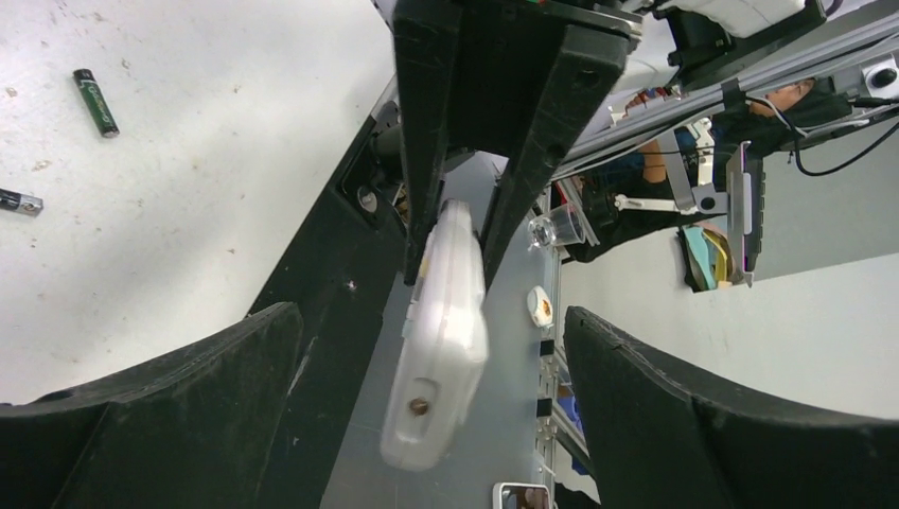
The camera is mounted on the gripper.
Say whether the green-black battery is less than 10 cm from the pincer tips. (yes/no)
Answer:
no
